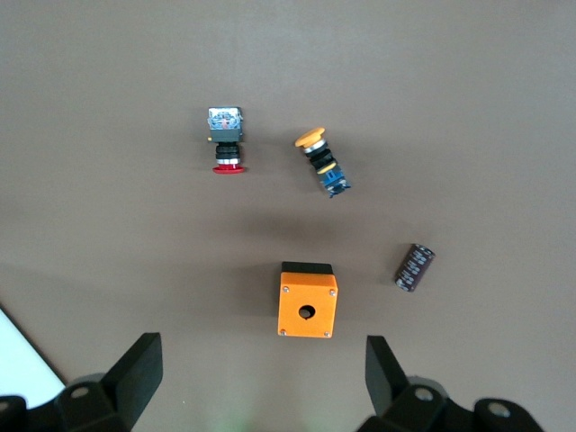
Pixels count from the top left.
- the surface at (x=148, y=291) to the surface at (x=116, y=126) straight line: 0.23 metres
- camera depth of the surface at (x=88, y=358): 0.55 metres
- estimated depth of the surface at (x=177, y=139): 0.43 metres
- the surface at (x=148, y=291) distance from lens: 0.51 metres
